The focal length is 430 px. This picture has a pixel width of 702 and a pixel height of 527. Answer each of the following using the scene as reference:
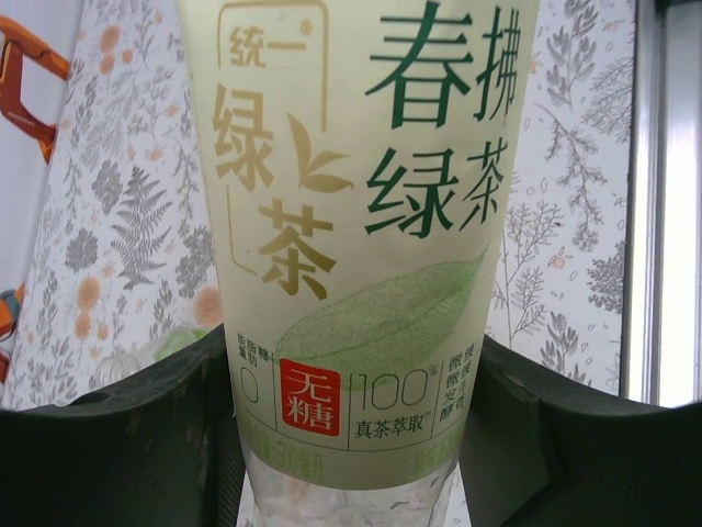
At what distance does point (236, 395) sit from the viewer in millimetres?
99

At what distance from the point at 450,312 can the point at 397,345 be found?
0.01m

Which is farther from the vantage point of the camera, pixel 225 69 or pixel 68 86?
pixel 68 86

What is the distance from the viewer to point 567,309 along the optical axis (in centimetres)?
32.7

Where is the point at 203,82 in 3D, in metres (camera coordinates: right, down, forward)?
(-0.023, -0.029, 0.067)

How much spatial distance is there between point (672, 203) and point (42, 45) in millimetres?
810

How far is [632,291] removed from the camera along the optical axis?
1.027ft

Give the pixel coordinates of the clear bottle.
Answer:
(362, 220)

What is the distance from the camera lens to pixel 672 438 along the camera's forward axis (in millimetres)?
43

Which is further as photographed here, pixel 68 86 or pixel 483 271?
pixel 68 86

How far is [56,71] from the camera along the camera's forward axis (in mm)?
649

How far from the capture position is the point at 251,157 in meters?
0.07

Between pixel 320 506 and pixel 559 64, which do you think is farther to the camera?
pixel 559 64

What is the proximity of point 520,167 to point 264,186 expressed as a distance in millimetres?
336

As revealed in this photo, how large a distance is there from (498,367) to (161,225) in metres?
0.49

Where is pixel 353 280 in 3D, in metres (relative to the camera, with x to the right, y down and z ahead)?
(0.001, 0.003, 0.072)

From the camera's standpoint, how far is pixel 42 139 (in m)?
0.64

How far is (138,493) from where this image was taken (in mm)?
66
